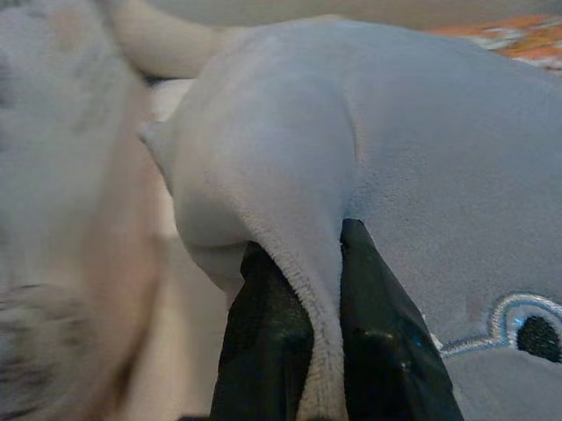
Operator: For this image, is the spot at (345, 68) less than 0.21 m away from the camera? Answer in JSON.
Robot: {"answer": true}
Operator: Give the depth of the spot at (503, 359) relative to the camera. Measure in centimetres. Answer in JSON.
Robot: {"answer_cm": 8.5}
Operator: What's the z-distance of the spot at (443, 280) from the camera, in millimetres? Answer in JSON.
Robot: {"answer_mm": 96}
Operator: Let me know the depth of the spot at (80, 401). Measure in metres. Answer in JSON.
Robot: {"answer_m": 0.226}
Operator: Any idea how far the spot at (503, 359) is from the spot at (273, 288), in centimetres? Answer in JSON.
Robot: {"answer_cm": 6.3}
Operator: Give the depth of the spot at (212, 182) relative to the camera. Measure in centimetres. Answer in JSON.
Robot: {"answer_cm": 7.7}
